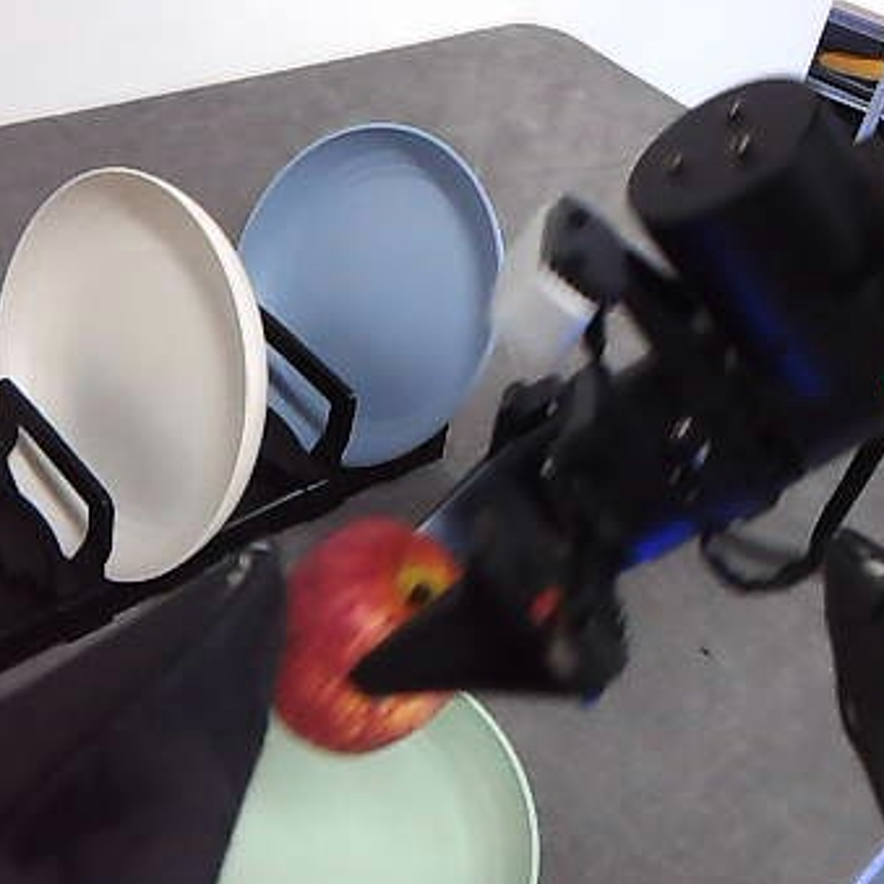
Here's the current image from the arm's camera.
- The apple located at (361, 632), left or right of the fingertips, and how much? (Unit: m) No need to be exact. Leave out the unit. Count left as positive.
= 0.06
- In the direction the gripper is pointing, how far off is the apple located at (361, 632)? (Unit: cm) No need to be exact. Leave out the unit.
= 21
